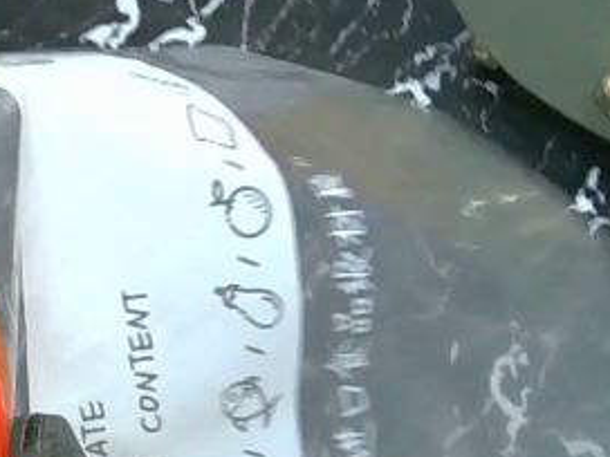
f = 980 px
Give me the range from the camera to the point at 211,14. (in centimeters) 55.2
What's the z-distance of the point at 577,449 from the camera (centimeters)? 38.0
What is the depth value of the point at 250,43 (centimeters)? 53.8
